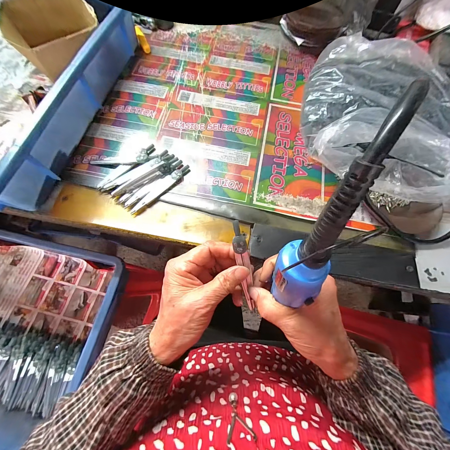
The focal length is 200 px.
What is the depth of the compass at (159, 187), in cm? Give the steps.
Edge pixels: (130, 211), (188, 165)
Real size parallel to the image plane ≈ 11.3 cm
Size in pixels = sqrt((188 - 130)^2 + (211 - 165)^2) = 74 px
Depth = focal length * real size / size in pixels = 200 * 11.3 / 74 = 30.5 cm
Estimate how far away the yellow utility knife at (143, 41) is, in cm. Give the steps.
Edge pixels: (135, 25), (148, 54)
Real size parallel to the image plane ≈ 6.7 cm
Size in pixels = sqrt((148 - 135)^2 + (54 - 25)^2) = 32 px
Depth = focal length * real size / size in pixels = 200 * 6.7 / 32 = 41.9 cm
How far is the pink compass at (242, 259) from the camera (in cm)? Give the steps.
Edge pixels: (233, 220), (254, 309)
Real size parallel to the image plane ≈ 9.6 cm
Size in pixels = sqrt((254 - 233)^2 + (309 - 220)^2) = 91 px
Depth = focal length * real size / size in pixels = 200 * 9.6 / 91 = 21.1 cm
